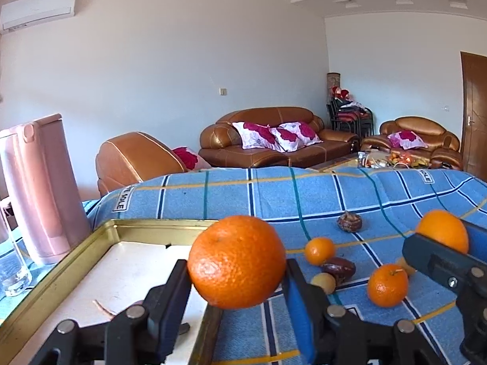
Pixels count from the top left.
The true width of the orange at pixel (237, 261) is 4.5 centimeters.
Between the orange at pixel (237, 261) and the pink kettle at pixel (50, 214), the nearer to the camera turns out to be the orange.
